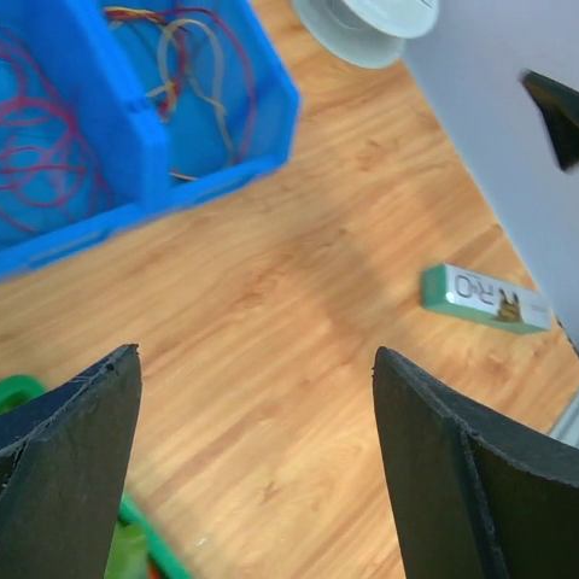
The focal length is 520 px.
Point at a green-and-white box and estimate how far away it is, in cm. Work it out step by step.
Pixel: (471, 296)
Edges: (480, 322), (492, 279)
Size in the image = sqrt((492 - 480)^2 + (322 - 279)^2) = 45 px
Physical size ≈ 5.5 cm
Depth = focal length * physical size / size in the image = 520 * 5.5 / 45 = 63.6 cm
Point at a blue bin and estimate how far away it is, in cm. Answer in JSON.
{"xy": [97, 71], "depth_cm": 39.3}
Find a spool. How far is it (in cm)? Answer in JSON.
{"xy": [352, 30], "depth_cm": 69.2}
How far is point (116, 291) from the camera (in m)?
0.460
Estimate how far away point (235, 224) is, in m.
0.536
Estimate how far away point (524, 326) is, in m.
0.666
